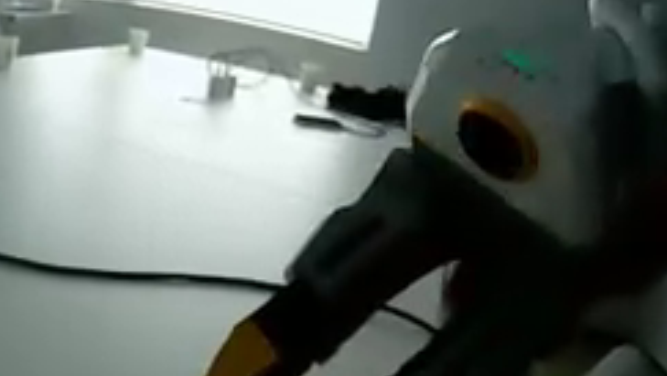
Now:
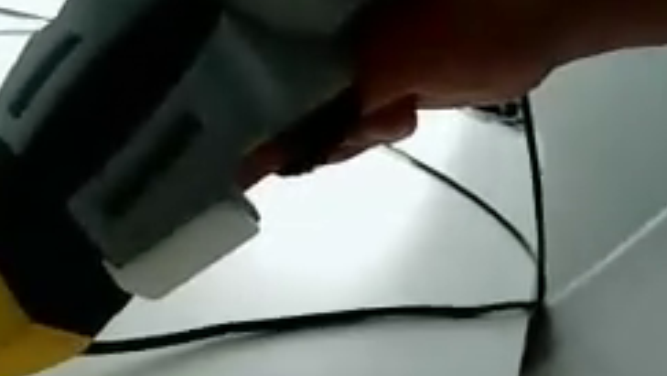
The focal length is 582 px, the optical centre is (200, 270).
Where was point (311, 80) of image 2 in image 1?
moved
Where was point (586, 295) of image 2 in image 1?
out of view
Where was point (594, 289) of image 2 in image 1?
out of view
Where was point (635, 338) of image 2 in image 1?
out of view
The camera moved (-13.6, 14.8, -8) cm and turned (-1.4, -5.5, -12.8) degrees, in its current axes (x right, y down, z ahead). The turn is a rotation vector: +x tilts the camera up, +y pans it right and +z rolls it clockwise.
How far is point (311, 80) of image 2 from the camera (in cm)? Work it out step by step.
Same point in image 1: it moved, so can't triangulate
Estimated depth ≈ 11.0 cm
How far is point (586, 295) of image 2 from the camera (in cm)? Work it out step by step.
Same point in image 1: out of view, so can't triangulate
Estimated depth ≈ 37.0 cm
